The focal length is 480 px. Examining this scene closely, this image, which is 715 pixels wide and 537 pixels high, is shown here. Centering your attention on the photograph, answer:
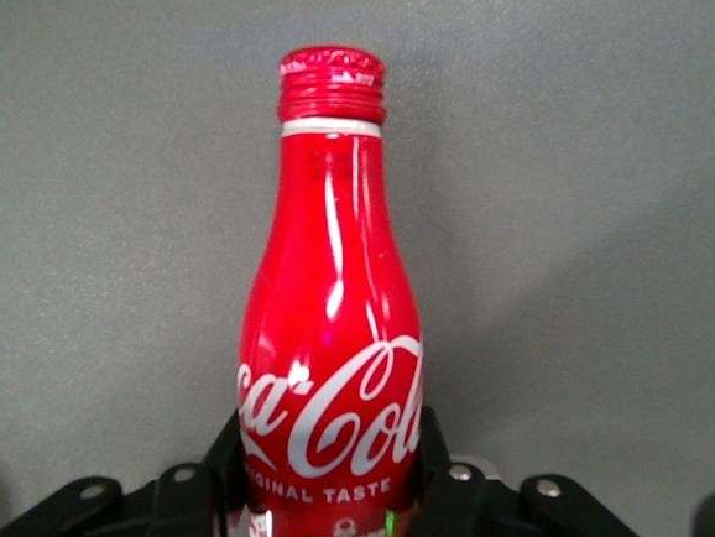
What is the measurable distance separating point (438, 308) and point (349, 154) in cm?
6.7

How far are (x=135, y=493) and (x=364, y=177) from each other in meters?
0.09

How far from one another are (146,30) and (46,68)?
3.5cm

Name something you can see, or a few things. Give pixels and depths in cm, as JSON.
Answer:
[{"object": "bottle", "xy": [328, 340], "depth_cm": 10.9}]

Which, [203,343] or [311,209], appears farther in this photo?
[203,343]

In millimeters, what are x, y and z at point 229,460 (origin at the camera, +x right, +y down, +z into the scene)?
(-32, 48, 119)

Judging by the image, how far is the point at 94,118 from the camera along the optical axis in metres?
0.15

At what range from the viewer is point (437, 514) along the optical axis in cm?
8.7

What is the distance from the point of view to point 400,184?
0.503 feet

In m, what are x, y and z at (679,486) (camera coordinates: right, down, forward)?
(0.112, 0.076, 0.164)

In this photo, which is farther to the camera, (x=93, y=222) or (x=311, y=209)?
(x=93, y=222)

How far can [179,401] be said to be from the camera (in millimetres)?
165

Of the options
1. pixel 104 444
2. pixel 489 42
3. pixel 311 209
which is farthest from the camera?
pixel 104 444

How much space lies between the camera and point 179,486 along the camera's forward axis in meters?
0.10

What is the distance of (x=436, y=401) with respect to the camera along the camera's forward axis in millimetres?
163

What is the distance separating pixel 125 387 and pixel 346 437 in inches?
3.77

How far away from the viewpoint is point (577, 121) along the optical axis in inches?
5.87

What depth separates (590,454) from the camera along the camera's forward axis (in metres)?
0.16
